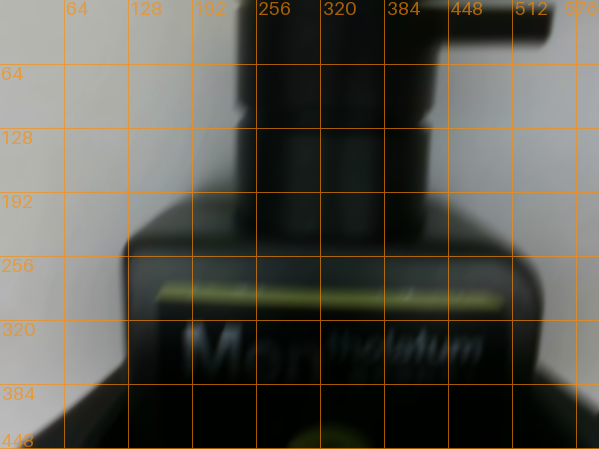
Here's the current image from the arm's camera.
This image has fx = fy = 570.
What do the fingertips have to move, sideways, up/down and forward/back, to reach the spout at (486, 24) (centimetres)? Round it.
2 centimeters to the right, 7 centimeters up, 1 centimeter back
